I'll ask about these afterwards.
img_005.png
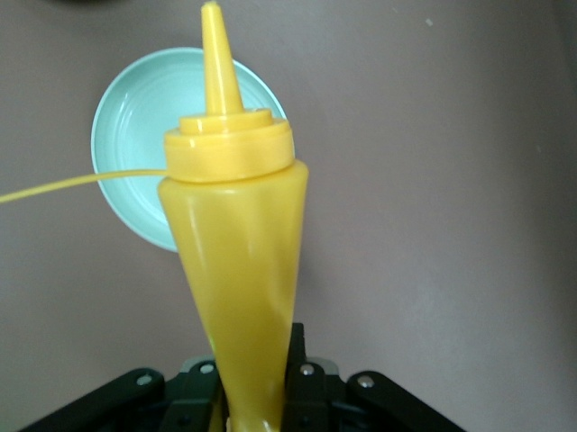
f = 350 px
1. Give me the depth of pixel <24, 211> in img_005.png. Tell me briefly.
Pixel <24, 211> in img_005.png sits 38.0 cm from the camera.
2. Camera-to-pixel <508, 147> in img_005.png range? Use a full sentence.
In camera coordinates, pixel <508, 147> in img_005.png has a depth of 36.9 cm.
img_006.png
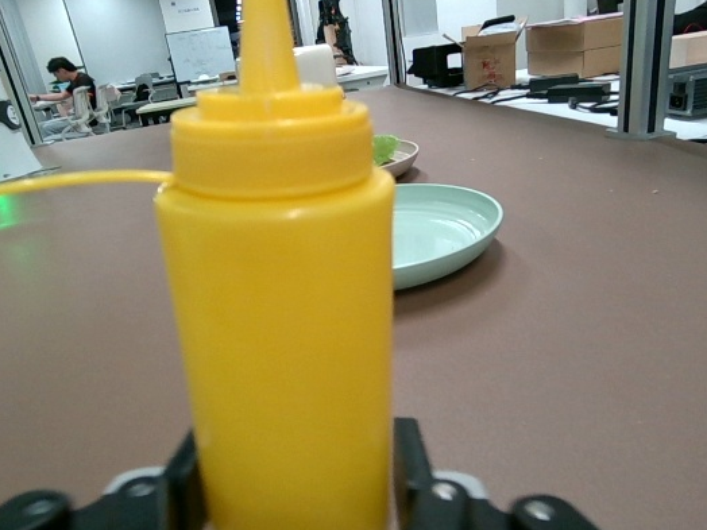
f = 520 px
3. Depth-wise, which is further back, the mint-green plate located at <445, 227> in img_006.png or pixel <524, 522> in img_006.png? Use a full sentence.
Between the mint-green plate located at <445, 227> in img_006.png and pixel <524, 522> in img_006.png, the more distant from the lens is the mint-green plate located at <445, 227> in img_006.png.
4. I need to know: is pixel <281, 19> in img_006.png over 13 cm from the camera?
Nope
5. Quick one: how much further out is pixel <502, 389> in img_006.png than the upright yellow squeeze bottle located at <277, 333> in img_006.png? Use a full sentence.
Pixel <502, 389> in img_006.png sits deeper in the scene than the upright yellow squeeze bottle located at <277, 333> in img_006.png, by 15.3 cm.
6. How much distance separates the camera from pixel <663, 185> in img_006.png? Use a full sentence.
From the lens, pixel <663, 185> in img_006.png is about 47.4 cm away.
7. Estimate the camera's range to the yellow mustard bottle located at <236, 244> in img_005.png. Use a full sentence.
The distance from the camera to the yellow mustard bottle located at <236, 244> in img_005.png is 8.9 cm.
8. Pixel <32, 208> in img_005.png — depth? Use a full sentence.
The distance from the camera to pixel <32, 208> in img_005.png is 37.9 cm.
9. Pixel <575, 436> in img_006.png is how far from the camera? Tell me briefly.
Pixel <575, 436> in img_006.png sits 21.2 cm from the camera.
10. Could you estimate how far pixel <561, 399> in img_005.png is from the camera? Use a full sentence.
Relative to the camera, pixel <561, 399> in img_005.png sits at a depth of 45.3 cm.
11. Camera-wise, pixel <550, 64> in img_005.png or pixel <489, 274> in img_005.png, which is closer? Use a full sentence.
Pixel <550, 64> in img_005.png and pixel <489, 274> in img_005.png differ in depth, and the closer of them is pixel <550, 64> in img_005.png.
